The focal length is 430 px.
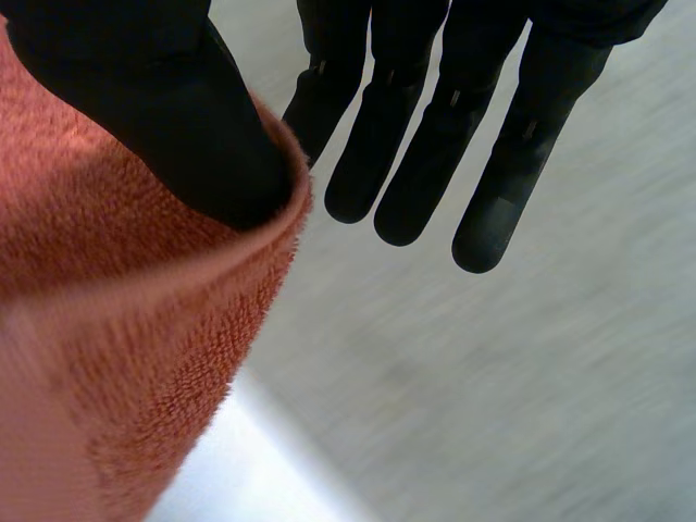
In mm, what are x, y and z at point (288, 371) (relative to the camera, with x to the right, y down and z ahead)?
(-70, 145, 545)

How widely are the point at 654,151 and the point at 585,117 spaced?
2.88 inches

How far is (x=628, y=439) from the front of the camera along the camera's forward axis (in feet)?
1.551

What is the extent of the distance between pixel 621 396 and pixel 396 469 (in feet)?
0.880

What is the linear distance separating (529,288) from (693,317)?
15.9 cm

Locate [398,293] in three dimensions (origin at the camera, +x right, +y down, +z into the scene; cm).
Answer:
(6.5, 4.3, 51.8)

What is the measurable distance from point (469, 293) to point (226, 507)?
12.91 inches

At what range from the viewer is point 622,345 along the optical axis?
46.1 cm

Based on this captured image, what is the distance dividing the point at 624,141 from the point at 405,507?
479mm

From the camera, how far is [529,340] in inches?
19.17

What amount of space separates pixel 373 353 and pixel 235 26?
0.460 m

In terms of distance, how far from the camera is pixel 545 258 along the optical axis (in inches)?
18.49

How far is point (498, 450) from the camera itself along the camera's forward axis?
0.497m

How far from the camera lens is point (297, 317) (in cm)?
54.4

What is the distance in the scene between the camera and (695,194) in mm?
420

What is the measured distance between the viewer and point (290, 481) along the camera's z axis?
1.470 feet

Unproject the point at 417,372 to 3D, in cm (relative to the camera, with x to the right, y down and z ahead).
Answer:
(8.7, 13.8, 51.3)

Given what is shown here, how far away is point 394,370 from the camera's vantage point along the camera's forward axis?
51.9cm
